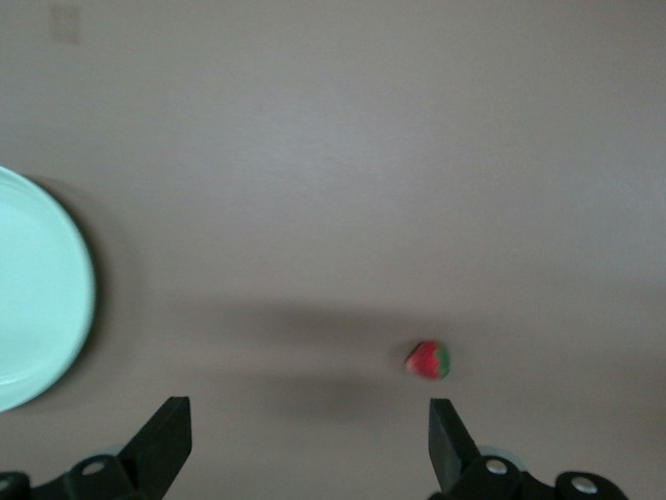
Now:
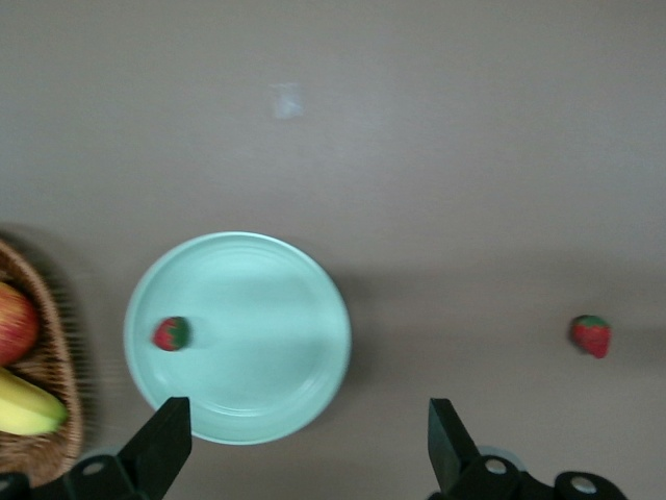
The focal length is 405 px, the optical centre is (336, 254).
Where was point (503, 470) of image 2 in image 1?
on the gripper
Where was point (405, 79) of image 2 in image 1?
[204, 22]
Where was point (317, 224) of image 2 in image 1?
[87, 171]
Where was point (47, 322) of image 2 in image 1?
out of view
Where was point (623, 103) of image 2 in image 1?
[452, 84]
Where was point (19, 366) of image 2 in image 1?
out of view
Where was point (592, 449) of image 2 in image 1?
[388, 486]
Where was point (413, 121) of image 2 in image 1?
[209, 70]
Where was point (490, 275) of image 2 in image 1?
[282, 259]
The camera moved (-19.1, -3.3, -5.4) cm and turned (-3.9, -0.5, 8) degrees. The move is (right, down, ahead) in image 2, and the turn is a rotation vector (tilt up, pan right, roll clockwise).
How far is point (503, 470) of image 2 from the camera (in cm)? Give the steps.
In image 1: it moves with the camera, so can't triangulate
Depth ≈ 10.1 cm
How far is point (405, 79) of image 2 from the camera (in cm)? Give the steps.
In image 1: (204, 22)
Lens distortion: small
With the camera's turn undone = (204, 22) rotated by (3.9, 0.5, -8) degrees = (168, 6)
Parallax in x = 168 - 405 = -237 px
Pixels from centre = 168 - 336 = -168 px
Depth = (focal length * move right - pixels from centre * move ahead) / parallax = (405 * (-19.1) - (-168) * (-5.4)) / (-237) = (-7735.5 - 907.2) / (-237) = -8642.7 / (-237) = 36.5 cm
